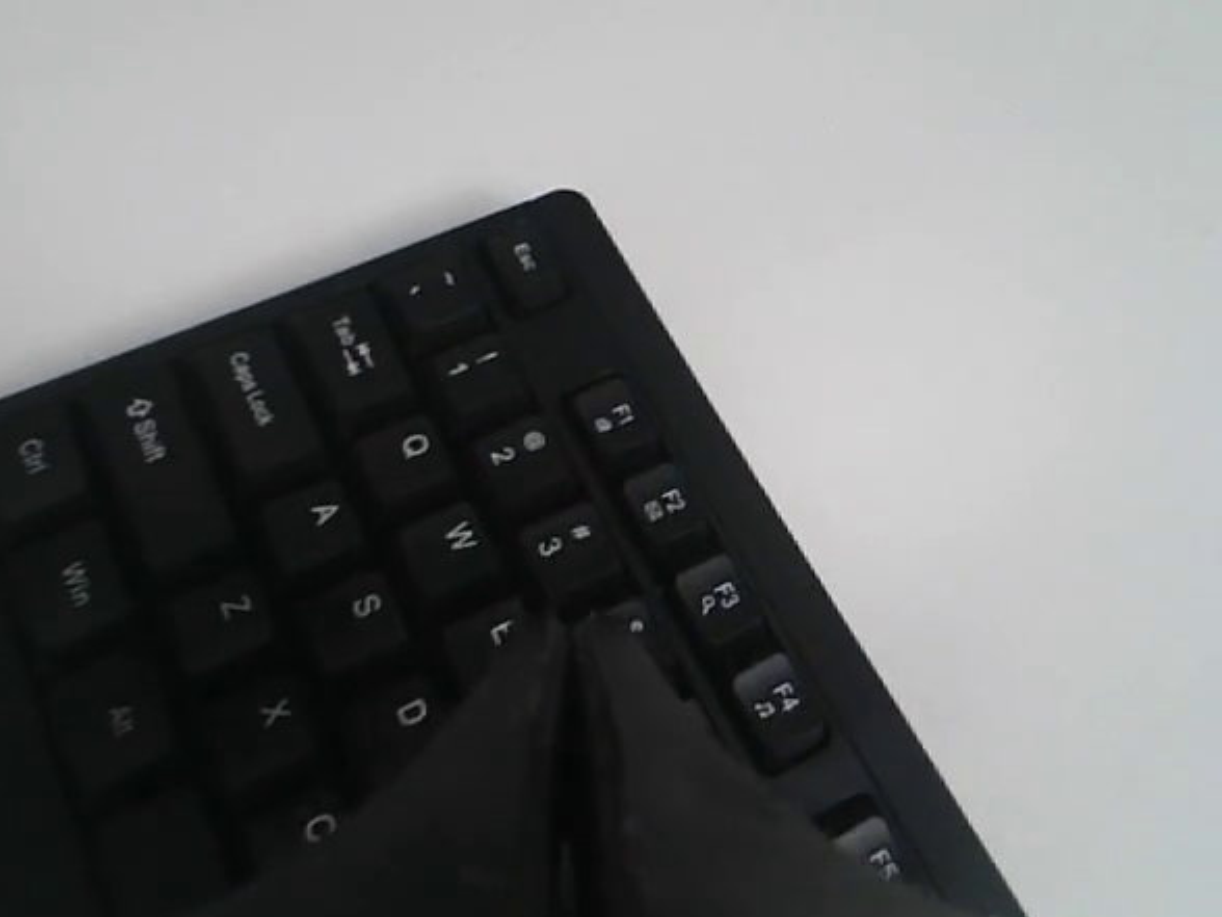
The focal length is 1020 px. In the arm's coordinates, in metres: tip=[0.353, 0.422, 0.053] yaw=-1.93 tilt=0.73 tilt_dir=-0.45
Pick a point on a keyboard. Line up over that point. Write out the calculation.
Keyboard: at (217, 566)
Spot straight below the gripper: (526, 783)
Gap right in the picture ≈ -0.054 m
Gap up in the picture ≈ 0.032 m
Picture right, in the arm's axes = (cos(yaw), sin(yaw)) = (cos(-1.93), sin(-1.93)) = (-0.352, -0.936)
Picture up, in the arm's axes = (-sin(yaw), cos(yaw)) = (0.936, -0.352)
Move = gap right × picture right + gap up × picture up = -0.054 × (-0.352, -0.936) + 0.032 × (0.936, -0.352) = (0.049, 0.039) m
Goal = tip + move = (0.353, 0.422) + (0.049, 0.039) = (0.402, 0.461) m
Distance to move = √(0.049² + 0.039²) = 0.063 m
Lined up to begin with (within 0.02 m)? 0.063 ≥ 0.02, so no
